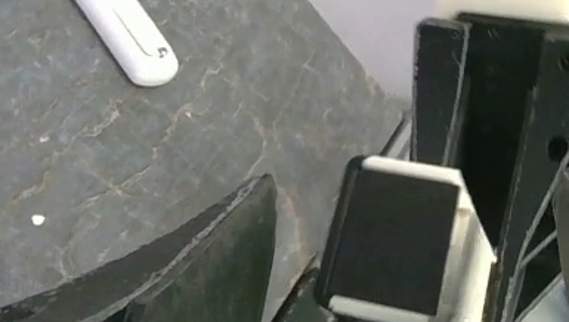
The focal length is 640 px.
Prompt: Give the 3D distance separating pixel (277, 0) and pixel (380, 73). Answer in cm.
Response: Close to 19.2 cm.

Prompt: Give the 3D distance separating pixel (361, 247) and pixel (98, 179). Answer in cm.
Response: Close to 29.5 cm.

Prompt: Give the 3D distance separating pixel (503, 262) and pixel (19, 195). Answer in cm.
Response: Close to 29.0 cm.

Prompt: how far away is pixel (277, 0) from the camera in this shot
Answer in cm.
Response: 71.7 cm.

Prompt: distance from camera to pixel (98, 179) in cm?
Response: Around 43.9 cm.

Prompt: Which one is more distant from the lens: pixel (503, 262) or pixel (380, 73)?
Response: Pixel (380, 73) lies farther out.

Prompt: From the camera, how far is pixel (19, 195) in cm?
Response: Roughly 39.9 cm.

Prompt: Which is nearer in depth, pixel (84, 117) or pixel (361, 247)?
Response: Pixel (361, 247), by the look of it.

